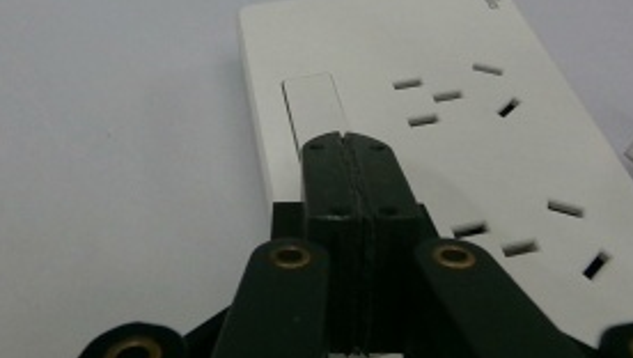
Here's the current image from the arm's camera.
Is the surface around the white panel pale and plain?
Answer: Yes, it is a plain, pale grey surface.
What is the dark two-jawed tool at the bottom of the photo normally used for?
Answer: It is used for gripping and moving objects.
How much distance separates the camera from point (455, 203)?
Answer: 11.6 cm
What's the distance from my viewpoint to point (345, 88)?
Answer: 13.3 cm
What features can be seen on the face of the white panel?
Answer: A rectangular switch and several narrow slots
